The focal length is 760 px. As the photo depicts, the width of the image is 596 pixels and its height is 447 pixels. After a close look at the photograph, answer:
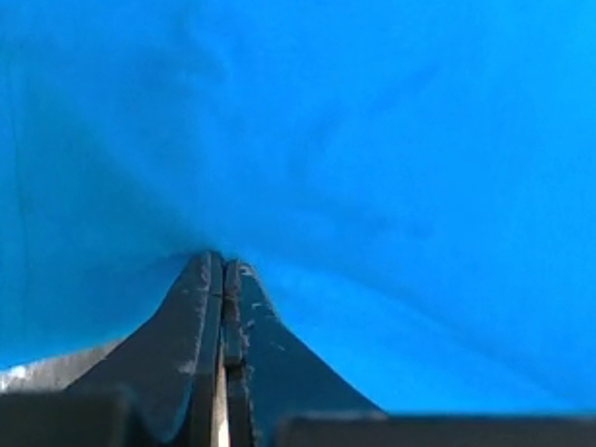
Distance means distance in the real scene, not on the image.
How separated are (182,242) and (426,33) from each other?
122 mm

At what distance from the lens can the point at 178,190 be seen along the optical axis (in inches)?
9.92

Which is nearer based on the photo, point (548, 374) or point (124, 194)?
point (124, 194)

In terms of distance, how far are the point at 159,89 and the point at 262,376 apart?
17.1cm

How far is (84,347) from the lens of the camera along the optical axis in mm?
230

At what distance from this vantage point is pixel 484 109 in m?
0.306

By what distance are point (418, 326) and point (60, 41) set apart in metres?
0.178

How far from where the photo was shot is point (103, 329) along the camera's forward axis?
0.232m

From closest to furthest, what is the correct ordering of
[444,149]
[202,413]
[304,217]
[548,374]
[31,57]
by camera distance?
[202,413] < [31,57] < [304,217] < [444,149] < [548,374]

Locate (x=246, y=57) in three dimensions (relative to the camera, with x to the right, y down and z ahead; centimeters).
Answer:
(-1.8, -5.7, 25.7)

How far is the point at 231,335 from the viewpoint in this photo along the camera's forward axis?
0.344 ft

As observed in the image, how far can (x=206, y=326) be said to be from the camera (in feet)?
0.353

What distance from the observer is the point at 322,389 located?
0.086 meters

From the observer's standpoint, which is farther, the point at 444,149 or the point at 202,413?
the point at 444,149

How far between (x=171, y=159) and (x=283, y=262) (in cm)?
5.9

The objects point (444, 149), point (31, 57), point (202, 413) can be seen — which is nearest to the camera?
point (202, 413)

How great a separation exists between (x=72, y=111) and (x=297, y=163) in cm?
8.4

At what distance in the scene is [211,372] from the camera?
9.2 cm

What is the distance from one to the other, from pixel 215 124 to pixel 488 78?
0.117 meters

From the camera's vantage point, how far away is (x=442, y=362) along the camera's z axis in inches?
12.50

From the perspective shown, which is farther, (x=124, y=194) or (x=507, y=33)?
(x=507, y=33)

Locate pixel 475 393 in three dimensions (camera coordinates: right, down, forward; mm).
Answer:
(73, 71, 325)

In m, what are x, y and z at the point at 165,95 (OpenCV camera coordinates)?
(-0.044, -0.042, 0.245)
